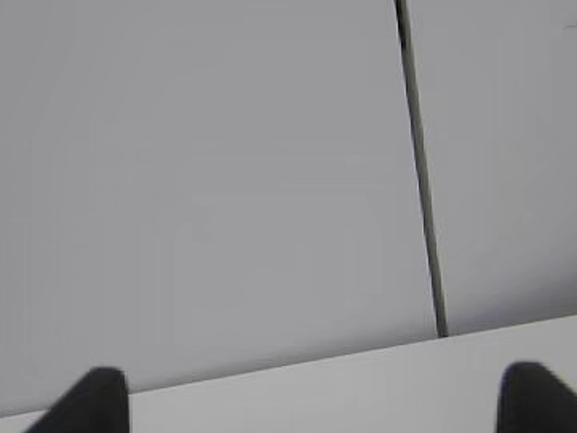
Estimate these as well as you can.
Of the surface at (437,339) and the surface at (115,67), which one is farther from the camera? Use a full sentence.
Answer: In this photo, of the surface at (115,67) and the surface at (437,339), the more distant one is the surface at (437,339).
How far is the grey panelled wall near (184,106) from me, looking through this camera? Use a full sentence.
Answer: The distance between the lens and the grey panelled wall near (184,106) is 535 millimeters.
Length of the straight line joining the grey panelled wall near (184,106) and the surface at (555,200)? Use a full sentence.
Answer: The distance from the grey panelled wall near (184,106) to the surface at (555,200) is 286 millimeters.
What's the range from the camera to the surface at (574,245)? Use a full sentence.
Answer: Measured from the camera, the surface at (574,245) is 615 millimeters away.
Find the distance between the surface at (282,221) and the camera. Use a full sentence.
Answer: The surface at (282,221) appears at a camera distance of 583 millimeters.
